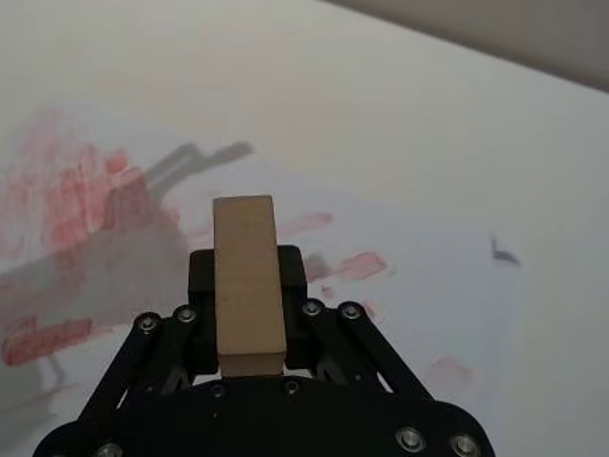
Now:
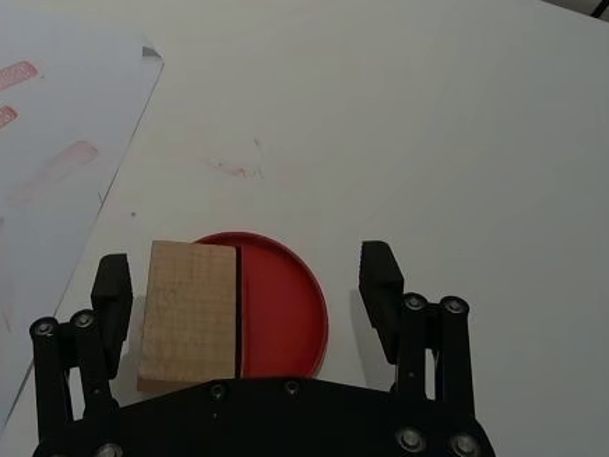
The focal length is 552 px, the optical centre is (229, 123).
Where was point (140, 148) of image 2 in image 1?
[517, 377]
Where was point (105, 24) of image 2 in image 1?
[445, 214]
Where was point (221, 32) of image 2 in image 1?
[578, 235]
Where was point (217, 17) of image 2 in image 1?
[568, 215]
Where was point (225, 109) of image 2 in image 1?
[606, 337]
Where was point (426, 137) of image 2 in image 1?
out of view
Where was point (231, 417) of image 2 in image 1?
on the gripper
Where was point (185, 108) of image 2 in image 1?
[557, 329]
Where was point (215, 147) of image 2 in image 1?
[607, 388]
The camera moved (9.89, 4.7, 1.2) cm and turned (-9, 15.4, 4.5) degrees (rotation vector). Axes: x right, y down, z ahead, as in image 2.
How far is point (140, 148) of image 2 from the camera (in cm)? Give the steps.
In image 1: (517, 377)
Lens distortion: small
Without the rotation = (517, 377) rotated by (9, -15.4, -4.5) degrees = (351, 246)
Disparity in x = 351 - 140 = 211 px
Pixels from centre = 351 - 229 = 122 px
Depth = (focal length × move right - pixels from centre × move ahead) / disparity = (552 × 9.89 - 122 × 1.2) / 211 = (5459.28 - 146.4) / 211 = 5312.88 / 211 = 25.2 cm
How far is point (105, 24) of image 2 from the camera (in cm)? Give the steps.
In image 1: (445, 214)
Lens distortion: small
Without the rotation = (445, 214) rotated by (9, -15.4, -4.5) degrees = (288, 113)
Disparity in x = 288 - 105 = 183 px
Pixels from centre = 288 - 229 = 59 px
Depth = (focal length × move right - pixels from centre × move ahead) / disparity = (552 × 9.89 - 59 × 1.2) / 183 = (5459.28 - 70.8) / 183 = 5388.48 / 183 = 29.4 cm
